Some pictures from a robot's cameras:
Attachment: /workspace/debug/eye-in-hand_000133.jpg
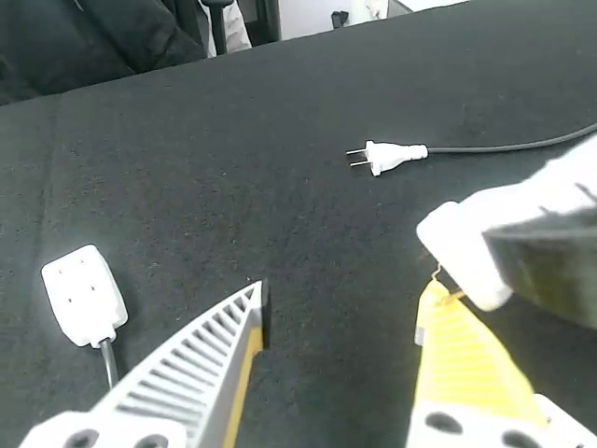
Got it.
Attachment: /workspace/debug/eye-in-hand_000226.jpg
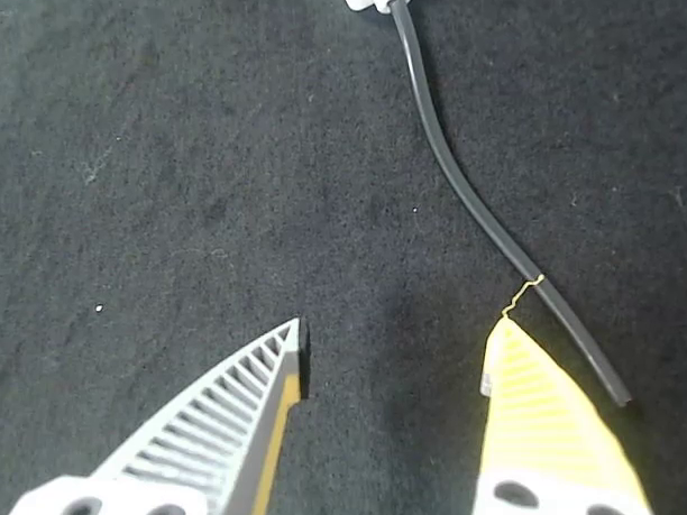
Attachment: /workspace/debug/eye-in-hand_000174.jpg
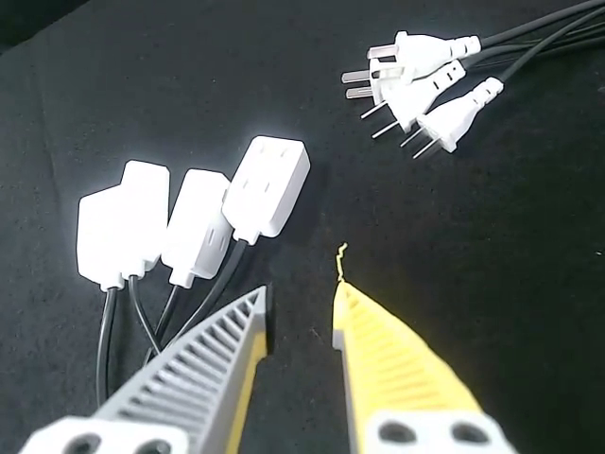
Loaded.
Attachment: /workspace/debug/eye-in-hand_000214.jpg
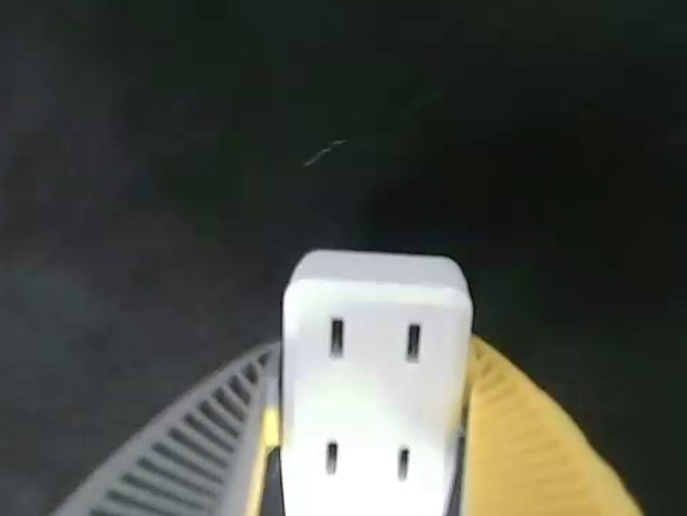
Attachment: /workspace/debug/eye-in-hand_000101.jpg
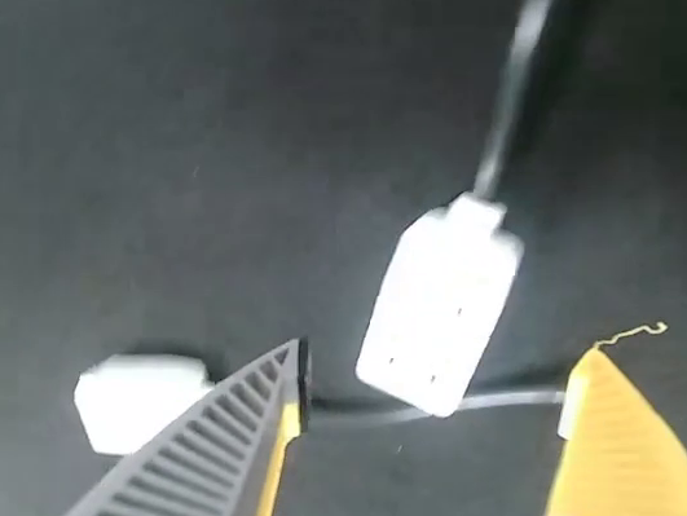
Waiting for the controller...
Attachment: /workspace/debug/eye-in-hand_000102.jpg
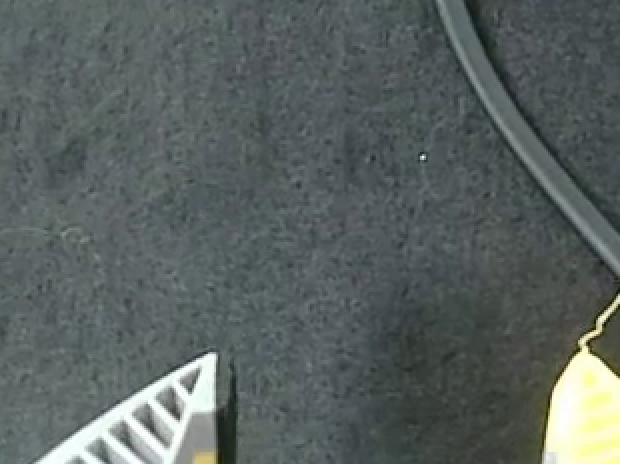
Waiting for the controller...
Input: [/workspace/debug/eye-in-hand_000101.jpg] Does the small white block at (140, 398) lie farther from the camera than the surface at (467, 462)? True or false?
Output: true
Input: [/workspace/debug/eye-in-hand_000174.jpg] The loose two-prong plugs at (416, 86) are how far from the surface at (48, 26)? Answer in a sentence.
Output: Between the surface at (48, 26) and the loose two-prong plugs at (416, 86), the distance is 0.327m.
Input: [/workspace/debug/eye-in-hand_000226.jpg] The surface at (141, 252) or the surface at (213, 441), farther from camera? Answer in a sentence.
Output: Of the surface at (141, 252) and the surface at (213, 441), the more remote from the camera is the surface at (141, 252).
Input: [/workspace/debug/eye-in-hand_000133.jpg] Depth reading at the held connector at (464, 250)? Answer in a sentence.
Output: The distance between the lens and the held connector at (464, 250) is 0.109m.
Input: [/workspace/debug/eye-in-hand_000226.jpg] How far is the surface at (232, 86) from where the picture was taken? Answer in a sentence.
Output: The surface at (232, 86) has a depth from the camera of 0.185m.
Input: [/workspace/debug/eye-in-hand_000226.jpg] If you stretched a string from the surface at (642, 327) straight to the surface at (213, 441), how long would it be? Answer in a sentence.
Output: The surface at (642, 327) and the surface at (213, 441) sit about 0.110m from each other.
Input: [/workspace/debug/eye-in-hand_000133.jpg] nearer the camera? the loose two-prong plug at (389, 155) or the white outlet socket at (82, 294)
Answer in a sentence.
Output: Of the loose two-prong plug at (389, 155) and the white outlet socket at (82, 294), nearest the camera position is the white outlet socket.
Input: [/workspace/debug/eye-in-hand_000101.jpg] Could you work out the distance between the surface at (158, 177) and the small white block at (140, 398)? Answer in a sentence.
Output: The real-world distance between the surface at (158, 177) and the small white block at (140, 398) is approximately 0.085m.
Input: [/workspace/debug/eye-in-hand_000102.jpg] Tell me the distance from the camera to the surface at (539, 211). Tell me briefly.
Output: The scene depth at the surface at (539, 211) is 0.150m.
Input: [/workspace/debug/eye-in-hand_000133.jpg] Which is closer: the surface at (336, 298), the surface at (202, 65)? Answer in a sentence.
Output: Comparing the surface at (336, 298) with the surface at (202, 65), the nearer to the camera is the surface at (336, 298).
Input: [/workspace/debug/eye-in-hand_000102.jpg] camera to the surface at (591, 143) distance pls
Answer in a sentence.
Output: Along the camera's viewing axis, the surface at (591, 143) is 0.150m out.
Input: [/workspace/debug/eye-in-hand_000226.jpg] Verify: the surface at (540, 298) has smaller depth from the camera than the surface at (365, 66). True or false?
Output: true
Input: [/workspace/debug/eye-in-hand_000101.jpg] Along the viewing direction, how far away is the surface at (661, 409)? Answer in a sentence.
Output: From where the picture was taken, the surface at (661, 409) is about 0.163m away.
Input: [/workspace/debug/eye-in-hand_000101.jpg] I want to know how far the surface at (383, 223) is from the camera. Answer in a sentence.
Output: The distance from the camera to the surface at (383, 223) is 0.180m.
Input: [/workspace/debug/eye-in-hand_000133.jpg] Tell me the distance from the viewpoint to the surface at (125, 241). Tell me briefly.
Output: From the lens, the surface at (125, 241) is about 0.272m away.
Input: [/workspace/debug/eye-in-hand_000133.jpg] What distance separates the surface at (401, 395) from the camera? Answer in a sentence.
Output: Along the camera's viewing axis, the surface at (401, 395) is 0.196m out.
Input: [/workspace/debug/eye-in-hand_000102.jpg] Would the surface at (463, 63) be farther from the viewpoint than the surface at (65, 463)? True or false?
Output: true
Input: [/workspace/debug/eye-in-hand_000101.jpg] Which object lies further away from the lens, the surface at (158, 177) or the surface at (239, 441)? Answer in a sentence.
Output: Between the surface at (158, 177) and the surface at (239, 441), the greater distance from the camera belongs to the surface at (158, 177).
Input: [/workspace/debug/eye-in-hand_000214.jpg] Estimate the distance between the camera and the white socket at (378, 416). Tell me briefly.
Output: The white socket at (378, 416) is at a depth of 0.109m.
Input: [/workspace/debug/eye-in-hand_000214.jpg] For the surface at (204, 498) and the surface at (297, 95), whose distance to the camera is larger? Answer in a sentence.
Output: Checking the surface at (204, 498) against the surface at (297, 95), the farther from the camera turns out to be the surface at (297, 95).
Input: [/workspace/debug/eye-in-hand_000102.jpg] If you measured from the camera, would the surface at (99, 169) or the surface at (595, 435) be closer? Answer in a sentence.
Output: Of the two, the surface at (99, 169) and the surface at (595, 435), the one nearest the camera is the surface at (595, 435).
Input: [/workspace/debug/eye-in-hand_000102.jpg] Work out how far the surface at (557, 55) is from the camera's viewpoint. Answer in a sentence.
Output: The surface at (557, 55) has a depth from the camera of 0.155m.
